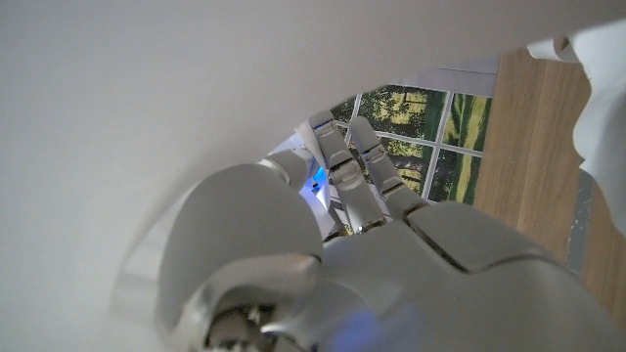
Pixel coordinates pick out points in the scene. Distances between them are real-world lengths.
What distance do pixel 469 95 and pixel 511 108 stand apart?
11.9 centimetres

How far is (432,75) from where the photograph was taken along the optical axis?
50.8 cm

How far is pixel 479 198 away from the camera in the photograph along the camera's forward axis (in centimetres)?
43.7

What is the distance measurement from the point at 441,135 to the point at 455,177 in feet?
0.300

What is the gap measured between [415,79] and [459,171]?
22.1cm

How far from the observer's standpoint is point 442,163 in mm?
485

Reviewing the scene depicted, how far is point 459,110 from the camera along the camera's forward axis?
486mm

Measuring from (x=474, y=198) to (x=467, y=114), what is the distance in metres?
0.171

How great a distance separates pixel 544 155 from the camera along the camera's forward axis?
0.273 metres

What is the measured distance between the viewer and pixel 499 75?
45.1cm

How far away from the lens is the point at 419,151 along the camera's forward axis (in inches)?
19.74

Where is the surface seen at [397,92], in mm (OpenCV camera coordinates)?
(218, -199, 529)

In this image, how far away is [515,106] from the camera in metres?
0.365

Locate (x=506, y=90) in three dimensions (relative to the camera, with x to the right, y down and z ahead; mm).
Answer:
(372, -157, 408)

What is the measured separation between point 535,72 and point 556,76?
5.8 cm

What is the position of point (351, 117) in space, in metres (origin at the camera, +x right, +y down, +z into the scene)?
(0.112, -0.149, 0.554)

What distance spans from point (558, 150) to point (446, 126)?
0.830 feet

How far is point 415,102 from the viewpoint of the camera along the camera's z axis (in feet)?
1.688
